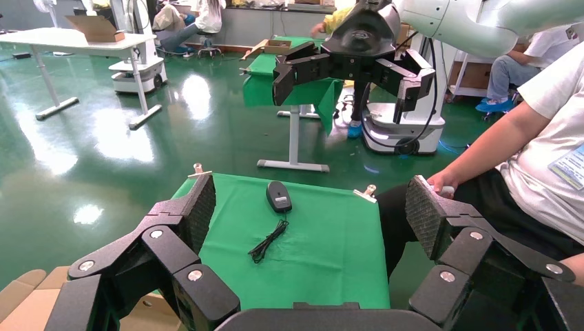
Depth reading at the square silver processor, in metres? Not visible
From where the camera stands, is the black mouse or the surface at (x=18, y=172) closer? The black mouse
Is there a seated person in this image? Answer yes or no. Yes
